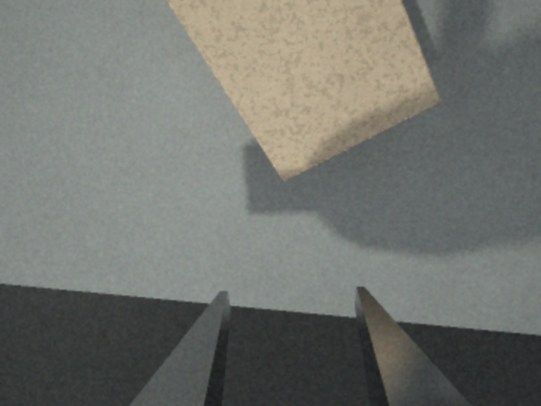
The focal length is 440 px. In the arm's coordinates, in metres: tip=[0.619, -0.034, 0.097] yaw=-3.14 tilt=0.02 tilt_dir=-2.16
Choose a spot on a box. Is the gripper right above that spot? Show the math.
Box: at (298, 12)
Where the gripper would land: (287, 188)
Offset right in the image ≈ 0.007 m
Offset up in the image ≈ 0.097 m
Image right, in the arm's axes = (cos(yaw), sin(yaw)) = (cos(-3.14), sin(-3.14)) = (-1.000, -0.002)
Image up, in the arm's axes = (-sin(yaw), cos(yaw)) = (0.002, -1.000)
Move = offset right × image right + offset up × image up = 0.007 × (-1.000, -0.002) + 0.097 × (0.002, -1.000) = (-0.007, -0.097) m
Target = tip + move = (0.619, -0.034) + (-0.007, -0.097) = (0.612, -0.131) m
Distance to move = √((-0.007)² + (-0.097)²) = 0.097 m
Lined up (within 0.02 m)? 0.097 ≥ 0.02, so no
